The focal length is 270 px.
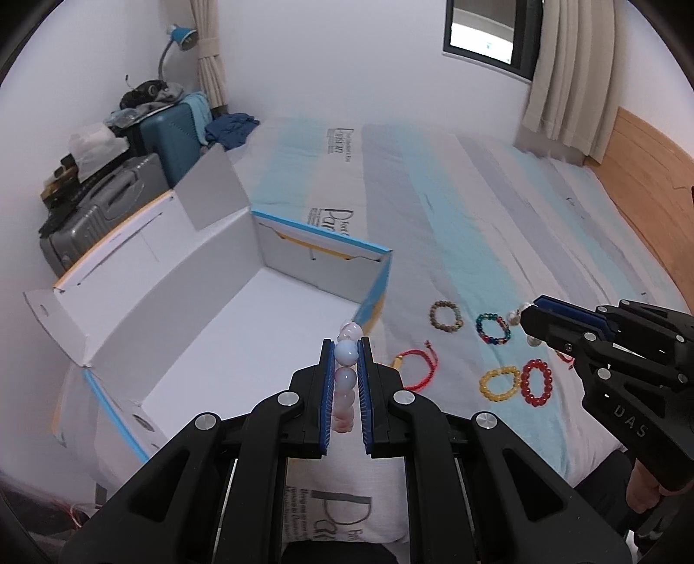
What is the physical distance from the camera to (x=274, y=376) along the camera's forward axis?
0.32 metres

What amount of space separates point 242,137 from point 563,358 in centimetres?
123.2

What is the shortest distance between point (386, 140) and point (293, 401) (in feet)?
3.52

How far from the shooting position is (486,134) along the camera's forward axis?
3.462 ft

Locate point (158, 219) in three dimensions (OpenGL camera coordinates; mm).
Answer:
(-387, 137, -448)

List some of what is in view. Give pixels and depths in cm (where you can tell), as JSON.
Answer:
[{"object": "open white box", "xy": [208, 330], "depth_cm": 36.9}, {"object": "striped bed sheet", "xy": [433, 226], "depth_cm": 59.0}, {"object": "pink-white bead bracelet", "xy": [345, 382]}, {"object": "red cord bracelet", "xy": [416, 369]}, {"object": "brown bead bracelet", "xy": [444, 316]}]

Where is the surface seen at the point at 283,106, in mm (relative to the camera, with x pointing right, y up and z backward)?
(-275, 805, -989)

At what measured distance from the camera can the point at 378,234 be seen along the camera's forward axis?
1.815 ft

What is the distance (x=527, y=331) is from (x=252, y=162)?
0.92 meters

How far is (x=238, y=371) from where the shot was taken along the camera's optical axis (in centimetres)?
32.6

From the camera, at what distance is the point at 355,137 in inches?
36.56

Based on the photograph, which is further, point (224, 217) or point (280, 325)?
point (224, 217)

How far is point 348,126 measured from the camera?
984 mm

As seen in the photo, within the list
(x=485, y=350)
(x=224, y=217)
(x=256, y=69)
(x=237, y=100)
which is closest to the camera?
(x=485, y=350)

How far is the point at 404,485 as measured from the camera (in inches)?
9.24

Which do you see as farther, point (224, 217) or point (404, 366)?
point (224, 217)

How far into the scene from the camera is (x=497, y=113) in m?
0.96

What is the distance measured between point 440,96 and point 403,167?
0.55 meters
